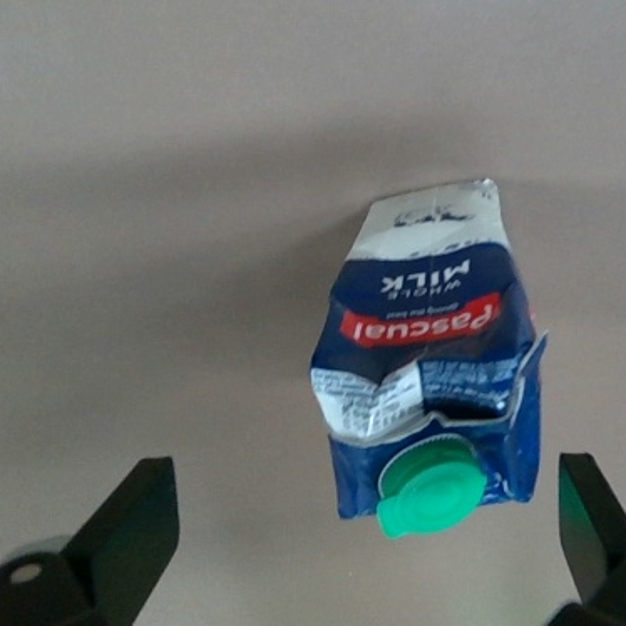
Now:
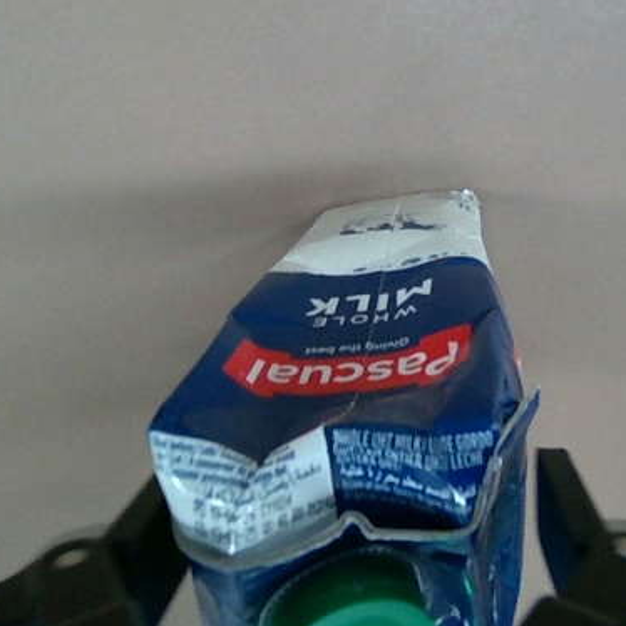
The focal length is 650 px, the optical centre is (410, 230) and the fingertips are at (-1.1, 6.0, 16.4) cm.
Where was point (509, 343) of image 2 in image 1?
[526, 304]
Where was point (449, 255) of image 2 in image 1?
[479, 241]
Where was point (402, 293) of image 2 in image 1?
[448, 271]
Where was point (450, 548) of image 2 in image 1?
[494, 429]
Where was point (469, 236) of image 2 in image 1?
[493, 224]
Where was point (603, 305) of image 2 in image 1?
[601, 266]
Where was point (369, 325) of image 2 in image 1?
[428, 296]
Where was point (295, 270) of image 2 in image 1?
[366, 257]
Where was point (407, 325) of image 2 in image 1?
[455, 295]
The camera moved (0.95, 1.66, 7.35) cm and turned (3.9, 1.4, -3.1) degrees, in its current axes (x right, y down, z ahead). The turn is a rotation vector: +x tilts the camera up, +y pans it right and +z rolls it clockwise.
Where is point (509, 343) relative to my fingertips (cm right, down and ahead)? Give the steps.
Same point in image 1: (526, 304)
Lens distortion: small, but there's too little parallax to triangulate reliably
Depth ≈ 15.3 cm
Right of the camera = (x - centre x) × depth / focal length = (509 - 410) × 15.3 / 650 = 2.3 cm
Down from the camera = (y - centre y) × depth / focal length = (343 - 230) × 15.3 / 650 = 2.7 cm
From the fingertips = (right, down, depth) - fingertips = (2.3, 2.7, 15.3) - (-1.1, 6.0, 16.4) = (3.4, -3.3, -1.1) cm
Would closing now pinch that exact spot? no
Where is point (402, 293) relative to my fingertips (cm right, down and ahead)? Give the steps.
Same point in image 1: (448, 271)
Lens distortion: small
Corrected for the turn = (448, 271) rotated by (-3.9, -1.4, 3.1) degrees = (429, 317)
Shift in x = 429 - 402 = 27 px
Pixels from centre = 429 - 410 = 19 px
Depth = (focal length × move right - pixels from centre × move ahead) / shift = (650 × 0.95 - 19 × 7.35) / 27 = (617.5 - 139.65) / 27 = 477.85 / 27 = 17.7 cm
Right of the camera = (x - centre x) × depth / focal length = (402 - 410) × 17.7 / 650 = -0.2 cm
Down from the camera = (y - centre y) × depth / focal length = (293 - 230) × 17.7 / 650 = 1.7 cm
From the fingertips = (right, down, depth) - fingertips = (-0.2, 1.7, 17.7) - (-1.1, 6.0, 16.4) = (0.9, -4.3, 1.3) cm
Would closing now pinch that exact spot? no
